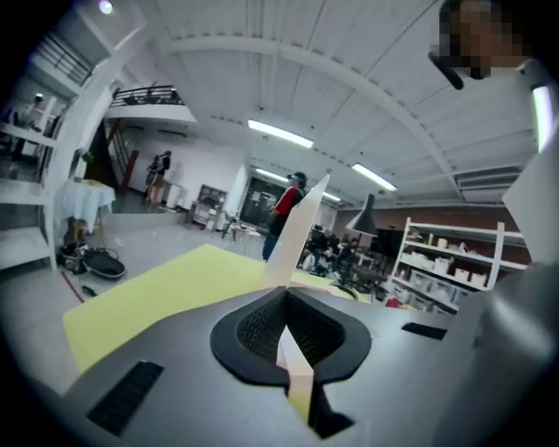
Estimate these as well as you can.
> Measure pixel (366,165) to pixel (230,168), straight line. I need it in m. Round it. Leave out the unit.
3.96
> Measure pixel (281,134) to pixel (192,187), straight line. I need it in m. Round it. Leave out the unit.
3.30
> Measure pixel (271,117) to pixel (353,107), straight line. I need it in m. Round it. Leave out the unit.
1.57
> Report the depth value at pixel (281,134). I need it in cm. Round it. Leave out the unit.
217
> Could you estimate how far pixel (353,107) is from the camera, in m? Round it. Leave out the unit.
1.46
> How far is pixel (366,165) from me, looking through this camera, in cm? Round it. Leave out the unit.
277
